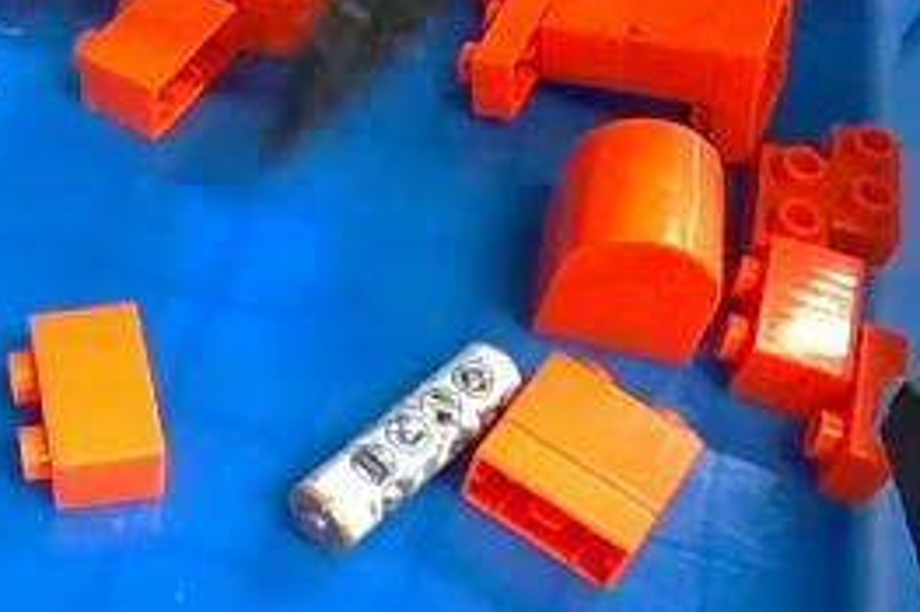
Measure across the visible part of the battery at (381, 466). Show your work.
Physical size ≈ 4.6 cm
Edge pixels: (305, 533), (509, 356)
Size in the image = sqrt((509 - 305)^2 + (533 - 356)^2) = 270 px
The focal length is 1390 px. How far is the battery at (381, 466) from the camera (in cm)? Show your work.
Depth = focal length * physical size / size in the image = 1390 * 4.6 / 270 = 23.7 cm
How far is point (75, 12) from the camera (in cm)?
28.9
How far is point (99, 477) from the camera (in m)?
0.217
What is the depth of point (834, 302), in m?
0.248
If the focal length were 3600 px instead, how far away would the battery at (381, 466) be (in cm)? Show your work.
Depth = focal length * physical size / size in the image = 3600 * 4.6 / 270 = 61.3 cm
